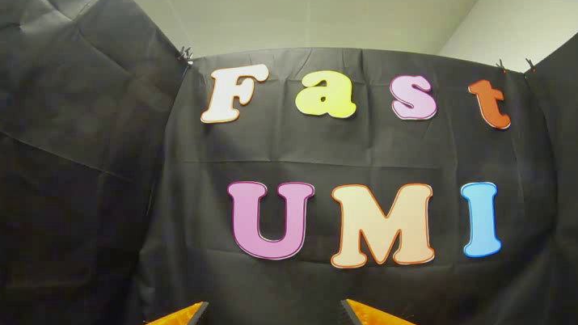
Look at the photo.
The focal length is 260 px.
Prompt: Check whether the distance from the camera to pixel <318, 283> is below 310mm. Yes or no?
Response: no

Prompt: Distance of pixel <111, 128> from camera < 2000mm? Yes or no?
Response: yes

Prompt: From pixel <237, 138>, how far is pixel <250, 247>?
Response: 448mm

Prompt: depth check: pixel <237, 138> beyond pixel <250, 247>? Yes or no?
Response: yes

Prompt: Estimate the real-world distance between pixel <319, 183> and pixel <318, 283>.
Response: 362mm

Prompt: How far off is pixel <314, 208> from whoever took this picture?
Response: 788mm

